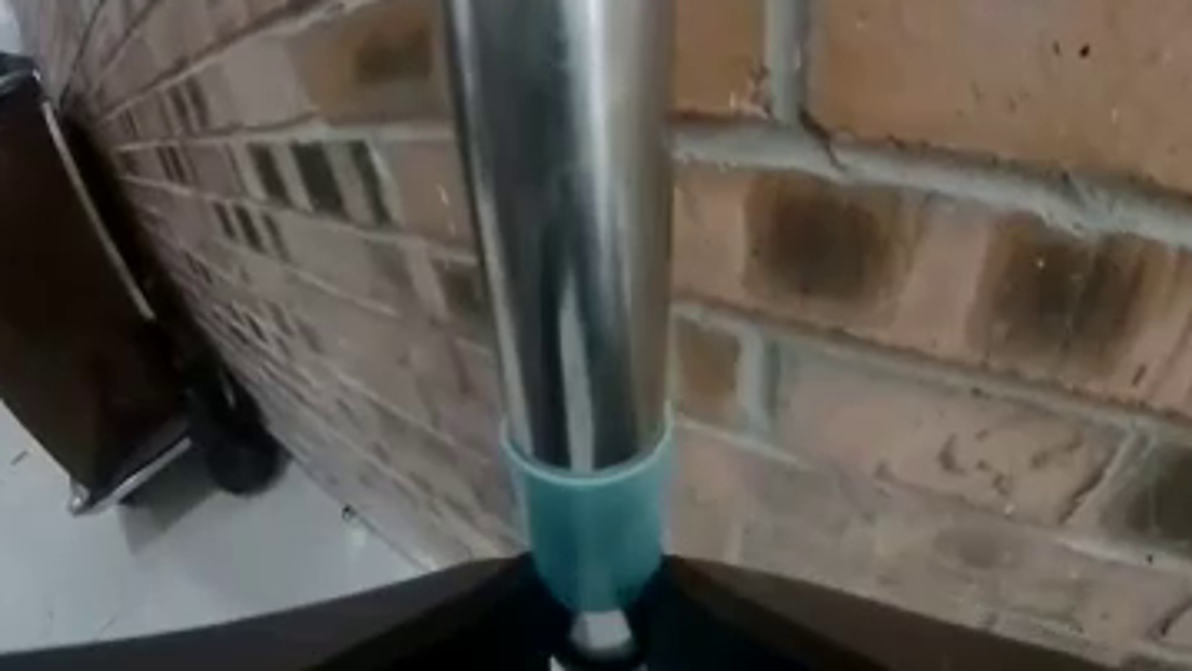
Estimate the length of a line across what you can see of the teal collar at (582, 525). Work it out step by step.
True size ≈ 2.5 cm
Opposite edges: (527, 527), (664, 524)
Size in pixels = √((664 − 527)² + (527 − 524)²) = 137 px
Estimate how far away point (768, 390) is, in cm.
17.6
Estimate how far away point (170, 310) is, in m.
1.13
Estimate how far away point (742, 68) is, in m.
0.12
